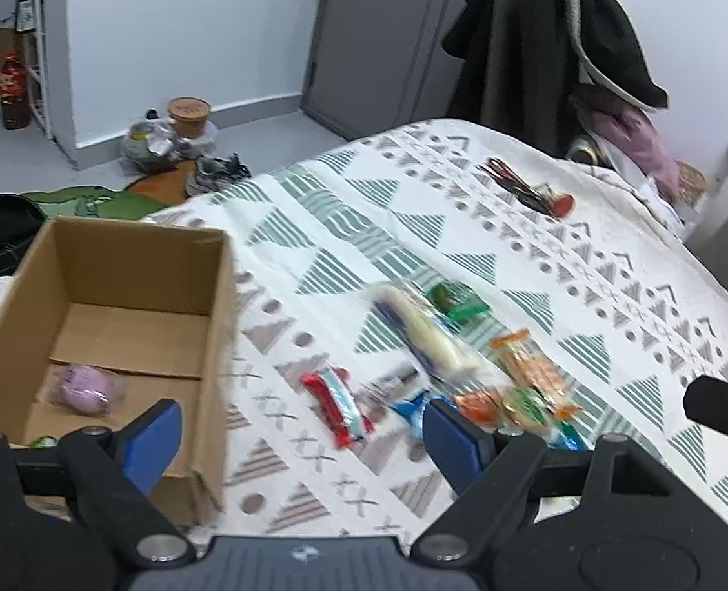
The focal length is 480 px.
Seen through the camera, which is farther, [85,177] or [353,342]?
[85,177]

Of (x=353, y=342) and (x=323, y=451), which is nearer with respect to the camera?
(x=323, y=451)

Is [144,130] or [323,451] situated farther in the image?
[144,130]

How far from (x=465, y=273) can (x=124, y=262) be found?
1.158 ft

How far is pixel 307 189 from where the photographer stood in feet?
1.93

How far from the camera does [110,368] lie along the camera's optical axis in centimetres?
34.5

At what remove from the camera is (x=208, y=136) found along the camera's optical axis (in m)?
1.39

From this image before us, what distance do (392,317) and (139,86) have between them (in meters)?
1.24

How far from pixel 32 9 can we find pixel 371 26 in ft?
3.71

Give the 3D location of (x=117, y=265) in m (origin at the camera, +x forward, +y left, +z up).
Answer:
(0.363, 0.204, 0.025)

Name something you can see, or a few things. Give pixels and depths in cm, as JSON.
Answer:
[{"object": "cardboard box", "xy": [102, 306], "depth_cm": 38.8}, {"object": "pink wrapped bun", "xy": [86, 388], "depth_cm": 30.3}]

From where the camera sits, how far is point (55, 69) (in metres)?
1.09

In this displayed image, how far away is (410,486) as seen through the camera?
0.34m

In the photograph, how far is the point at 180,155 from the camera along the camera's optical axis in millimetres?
1322

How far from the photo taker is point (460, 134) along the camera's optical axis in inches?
31.56

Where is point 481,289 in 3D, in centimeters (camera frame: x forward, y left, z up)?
(51.5, -12.8, 0.7)

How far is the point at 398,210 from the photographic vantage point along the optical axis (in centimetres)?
59.9

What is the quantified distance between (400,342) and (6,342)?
1.106ft
